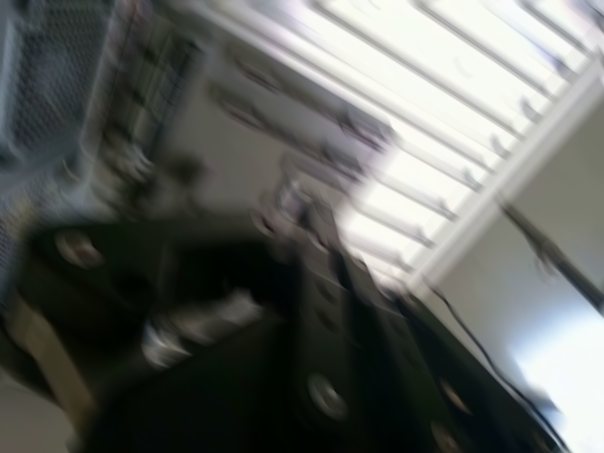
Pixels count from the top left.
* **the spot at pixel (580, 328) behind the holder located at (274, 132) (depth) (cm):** 130.6
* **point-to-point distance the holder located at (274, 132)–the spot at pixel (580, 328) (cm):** 190.1
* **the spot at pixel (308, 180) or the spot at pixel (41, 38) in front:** spot at pixel (41, 38)
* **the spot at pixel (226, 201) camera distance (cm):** 38.2
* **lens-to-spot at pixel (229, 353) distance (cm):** 7.1
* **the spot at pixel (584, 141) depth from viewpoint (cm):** 107.5
